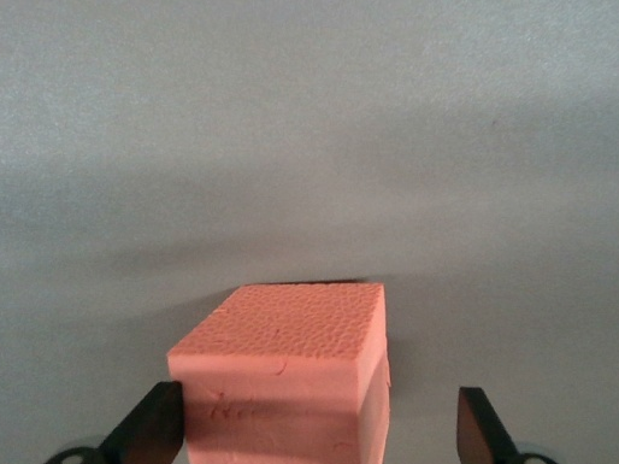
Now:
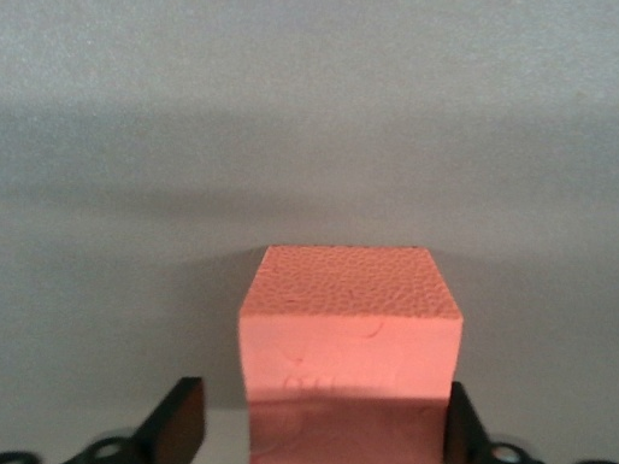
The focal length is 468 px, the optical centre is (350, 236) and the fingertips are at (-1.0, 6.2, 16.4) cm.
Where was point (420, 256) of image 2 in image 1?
[371, 292]
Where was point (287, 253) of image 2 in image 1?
[251, 293]
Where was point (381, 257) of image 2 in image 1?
[332, 294]
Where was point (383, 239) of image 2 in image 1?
[345, 272]
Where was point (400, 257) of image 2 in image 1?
[350, 294]
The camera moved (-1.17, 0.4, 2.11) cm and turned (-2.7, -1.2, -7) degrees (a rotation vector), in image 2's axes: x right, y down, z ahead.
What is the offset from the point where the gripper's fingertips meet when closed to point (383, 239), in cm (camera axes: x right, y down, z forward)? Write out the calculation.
Same point in image 1: (345, 272)
Lens distortion: small
Without the rotation = (345, 272) rotated by (2.7, 1.2, 7) degrees = (352, 250)
Parallax in x = 352 - 383 = -31 px
Pixels from centre = 352 - 350 = 2 px
Depth = (focal length × move right - pixels from centre × move ahead) / parallax = (468 × (-1.17) - 2 × 2.11) / (-31) = (-547.56 - 4.22) / (-31) = -551.78 / (-31) = 17.8 cm
Right of the camera = (x - centre x) × depth / focal length = (383 - 350) × 17.8 / 468 = 1.3 cm
Down from the camera = (y - centre y) × depth / focal length = (239 - 236) × 17.8 / 468 = 0.1 cm
Offset = (right, down, depth) - fingertips = (1.3, 0.1, 17.8) - (-1.0, 6.2, 16.4) = (2.3, -6.1, 1.4) cm
Between the fingers? no
